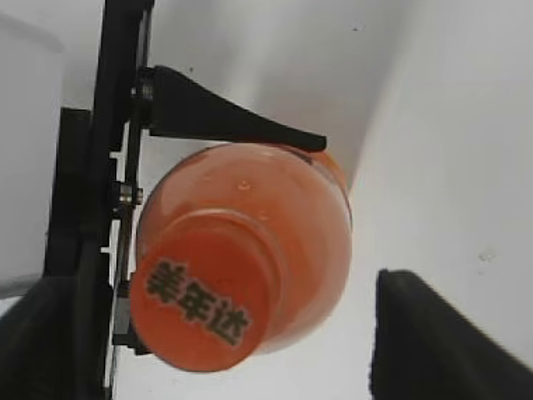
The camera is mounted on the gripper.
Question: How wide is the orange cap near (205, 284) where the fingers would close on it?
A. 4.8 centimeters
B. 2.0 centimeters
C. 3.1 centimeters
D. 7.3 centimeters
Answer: C

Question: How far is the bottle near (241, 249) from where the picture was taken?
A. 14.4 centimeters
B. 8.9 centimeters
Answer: A

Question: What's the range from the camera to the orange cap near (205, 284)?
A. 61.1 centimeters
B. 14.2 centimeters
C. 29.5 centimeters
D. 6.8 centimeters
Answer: B

